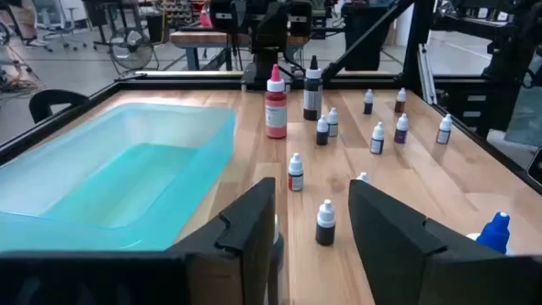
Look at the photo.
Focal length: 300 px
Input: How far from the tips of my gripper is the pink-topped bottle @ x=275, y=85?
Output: The fingertips are 36.9cm from the pink-topped bottle @ x=275, y=85.
